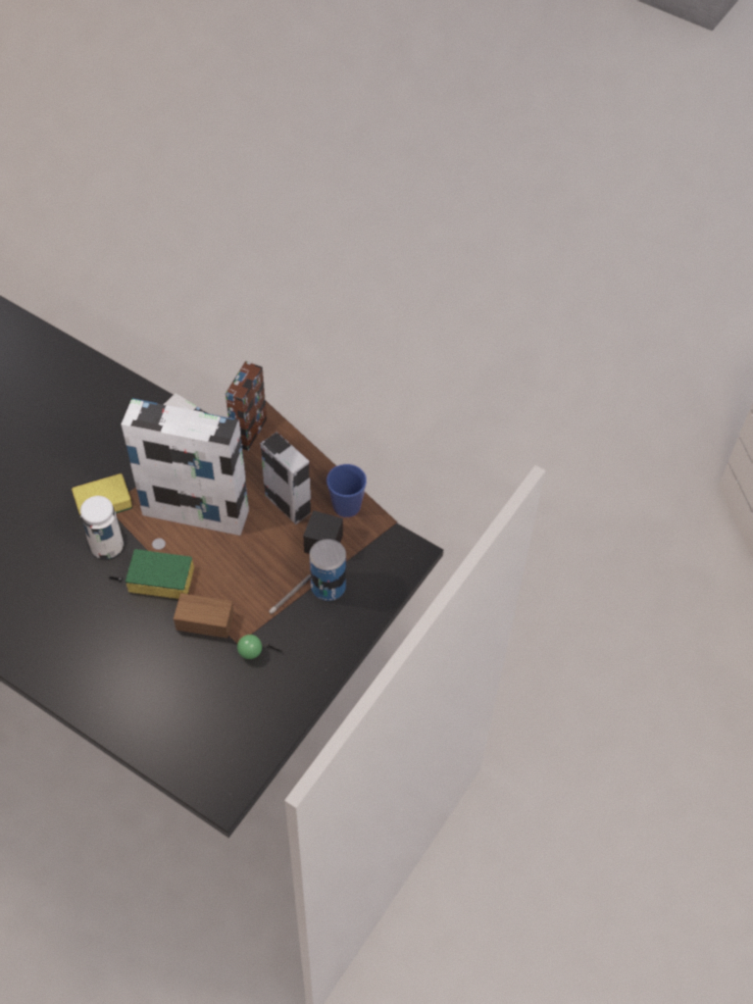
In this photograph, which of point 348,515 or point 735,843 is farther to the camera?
point 735,843

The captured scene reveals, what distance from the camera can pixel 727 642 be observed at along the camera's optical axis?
11.543 ft

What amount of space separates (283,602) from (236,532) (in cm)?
18.0

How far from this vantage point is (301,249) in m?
4.272

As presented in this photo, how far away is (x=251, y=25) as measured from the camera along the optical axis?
488.8 cm

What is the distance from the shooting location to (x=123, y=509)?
2.626 metres

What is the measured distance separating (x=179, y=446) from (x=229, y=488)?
0.135 metres

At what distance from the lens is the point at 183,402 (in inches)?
101.36

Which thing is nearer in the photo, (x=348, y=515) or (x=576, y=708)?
(x=348, y=515)

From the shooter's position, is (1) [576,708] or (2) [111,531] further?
(1) [576,708]

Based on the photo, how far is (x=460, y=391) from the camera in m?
3.965

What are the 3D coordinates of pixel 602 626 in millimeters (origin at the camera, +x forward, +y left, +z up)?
(3539, -598, -328)

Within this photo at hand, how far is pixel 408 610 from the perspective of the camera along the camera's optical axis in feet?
11.659

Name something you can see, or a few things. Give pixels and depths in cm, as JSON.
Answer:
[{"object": "jar", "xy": [101, 527], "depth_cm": 247.9}]

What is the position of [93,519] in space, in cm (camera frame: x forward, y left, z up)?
(246.5, 52.1, -3.2)

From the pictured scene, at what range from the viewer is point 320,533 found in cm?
254.2

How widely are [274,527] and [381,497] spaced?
115.3 cm

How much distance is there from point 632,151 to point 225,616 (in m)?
2.771
